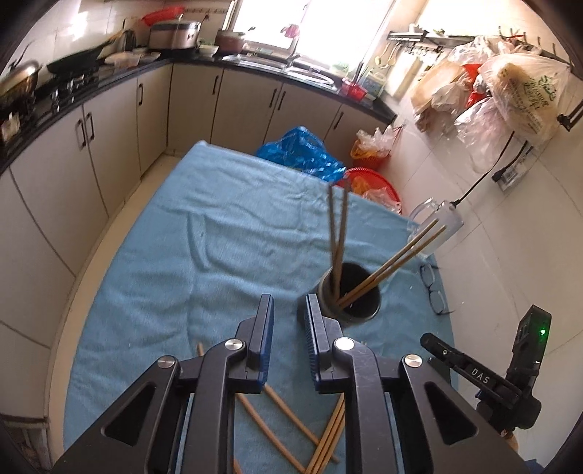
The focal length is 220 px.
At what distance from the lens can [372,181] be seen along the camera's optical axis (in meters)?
0.94

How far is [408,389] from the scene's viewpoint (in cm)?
5.1

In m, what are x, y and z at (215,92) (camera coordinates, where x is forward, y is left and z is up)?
(1.096, 0.458, 0.929)

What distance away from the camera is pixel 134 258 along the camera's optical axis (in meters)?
0.28

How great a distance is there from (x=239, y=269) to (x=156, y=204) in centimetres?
19.7

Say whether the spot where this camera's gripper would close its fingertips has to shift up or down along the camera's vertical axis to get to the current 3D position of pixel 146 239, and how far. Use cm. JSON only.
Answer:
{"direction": "up", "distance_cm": 4.0}

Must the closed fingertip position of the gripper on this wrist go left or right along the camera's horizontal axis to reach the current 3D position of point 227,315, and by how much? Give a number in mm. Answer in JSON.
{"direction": "left", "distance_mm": 85}

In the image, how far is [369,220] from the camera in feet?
1.74

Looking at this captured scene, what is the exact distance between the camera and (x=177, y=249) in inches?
12.46

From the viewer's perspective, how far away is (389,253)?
1.584 feet

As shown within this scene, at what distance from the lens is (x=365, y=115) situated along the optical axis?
116.0cm

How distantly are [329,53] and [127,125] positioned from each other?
1522mm

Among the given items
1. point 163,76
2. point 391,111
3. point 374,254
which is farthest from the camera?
point 391,111

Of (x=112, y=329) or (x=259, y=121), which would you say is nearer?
(x=112, y=329)

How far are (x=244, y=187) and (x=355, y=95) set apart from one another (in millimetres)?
1182

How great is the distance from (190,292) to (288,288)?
0.487 ft

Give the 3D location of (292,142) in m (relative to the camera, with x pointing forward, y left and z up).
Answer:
(0.856, -0.009, 0.412)

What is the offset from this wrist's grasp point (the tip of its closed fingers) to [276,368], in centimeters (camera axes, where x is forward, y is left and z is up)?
(13.6, 1.8, -13.4)

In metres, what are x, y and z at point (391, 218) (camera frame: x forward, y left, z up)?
(0.576, -0.283, 0.067)

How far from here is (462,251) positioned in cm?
56.5

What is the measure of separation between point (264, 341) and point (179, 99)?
5.241ft

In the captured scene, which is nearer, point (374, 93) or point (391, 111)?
point (391, 111)

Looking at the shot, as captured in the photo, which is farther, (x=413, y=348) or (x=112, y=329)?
(x=413, y=348)

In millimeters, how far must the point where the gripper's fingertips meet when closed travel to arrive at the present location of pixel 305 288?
232

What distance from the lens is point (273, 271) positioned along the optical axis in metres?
0.36

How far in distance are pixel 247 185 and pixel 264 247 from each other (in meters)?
0.16

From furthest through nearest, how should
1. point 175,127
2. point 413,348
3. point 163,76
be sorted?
point 175,127, point 163,76, point 413,348
